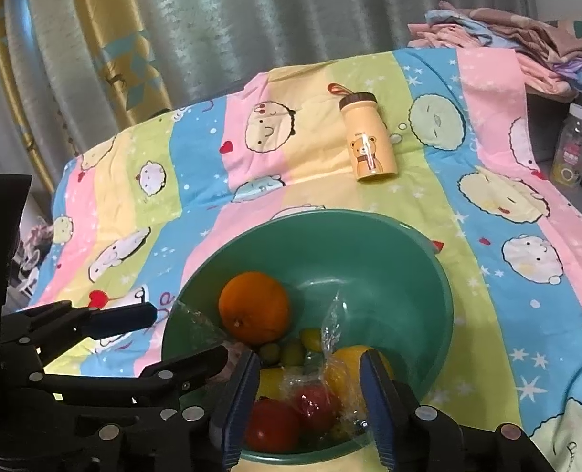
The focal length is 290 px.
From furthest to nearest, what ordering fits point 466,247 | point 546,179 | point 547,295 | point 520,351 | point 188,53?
point 188,53 → point 546,179 → point 466,247 → point 547,295 → point 520,351

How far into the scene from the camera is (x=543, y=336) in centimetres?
18.3

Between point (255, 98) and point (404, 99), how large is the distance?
10.28 inches

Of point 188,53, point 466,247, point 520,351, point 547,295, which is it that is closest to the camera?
point 520,351

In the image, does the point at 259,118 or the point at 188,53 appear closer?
the point at 259,118

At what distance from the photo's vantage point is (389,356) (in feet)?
0.707

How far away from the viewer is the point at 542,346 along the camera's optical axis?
175 mm

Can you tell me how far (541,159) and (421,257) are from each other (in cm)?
50.4

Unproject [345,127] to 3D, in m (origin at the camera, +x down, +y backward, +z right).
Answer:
(-0.191, -0.481, 0.090)

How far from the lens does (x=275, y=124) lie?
505 millimetres

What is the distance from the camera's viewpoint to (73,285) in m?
0.485

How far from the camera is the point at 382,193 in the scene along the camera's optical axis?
413 millimetres

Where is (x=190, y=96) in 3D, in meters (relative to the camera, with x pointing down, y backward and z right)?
(-0.483, -0.880, -0.341)

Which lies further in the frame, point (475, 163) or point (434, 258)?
point (475, 163)

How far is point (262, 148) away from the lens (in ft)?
1.684

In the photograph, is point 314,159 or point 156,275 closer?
point 156,275

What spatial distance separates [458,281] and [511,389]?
12.5cm

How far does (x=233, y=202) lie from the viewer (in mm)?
535

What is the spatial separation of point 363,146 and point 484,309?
0.293 metres

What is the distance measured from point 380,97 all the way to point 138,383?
0.517 meters

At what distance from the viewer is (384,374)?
0.094 metres

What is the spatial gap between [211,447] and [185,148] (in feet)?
1.905

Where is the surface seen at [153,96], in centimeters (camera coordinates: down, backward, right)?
(-52.4, -90.4, -49.7)
